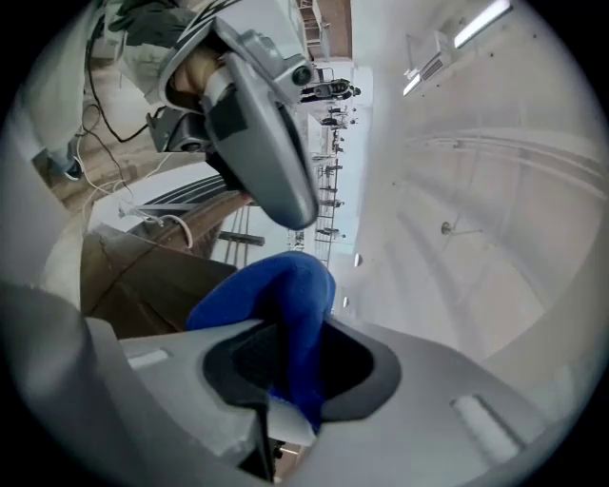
Input: In this image, is point column 290, row 318 over 100 mm away from the camera? Return a boolean.
Output: False
Input: Tell me the distance from the viewpoint to the cloth at column 284, row 305. If it isn't there, say 'skip'.
Output: 84 mm from the camera.
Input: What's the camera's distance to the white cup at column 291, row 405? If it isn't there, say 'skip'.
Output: skip
Input: Give me the range from the camera to point column 297, row 301.
Output: About 83 mm.
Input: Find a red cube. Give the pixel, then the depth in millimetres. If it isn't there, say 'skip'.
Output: skip
